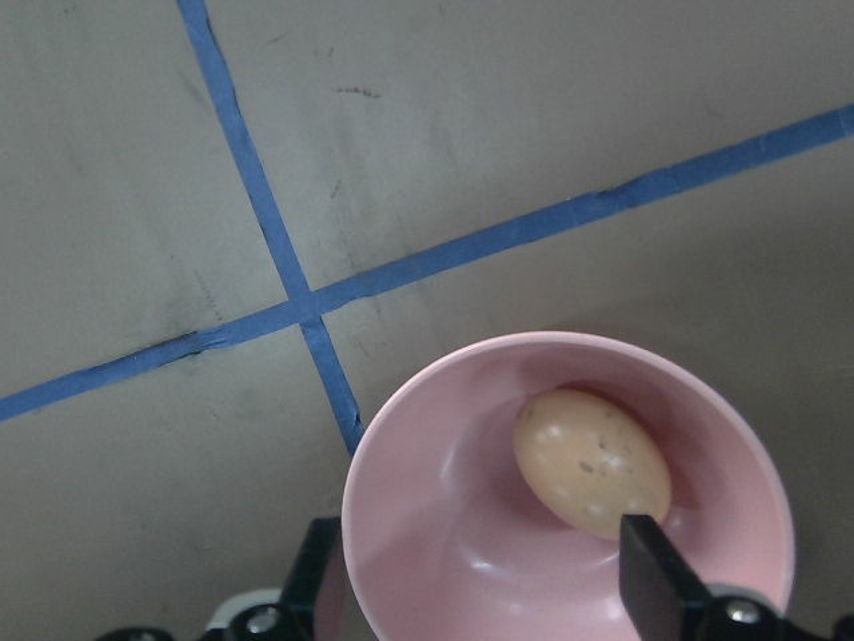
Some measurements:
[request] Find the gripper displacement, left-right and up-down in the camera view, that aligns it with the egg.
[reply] Right by 1.4 inches; up by 0.5 inches.
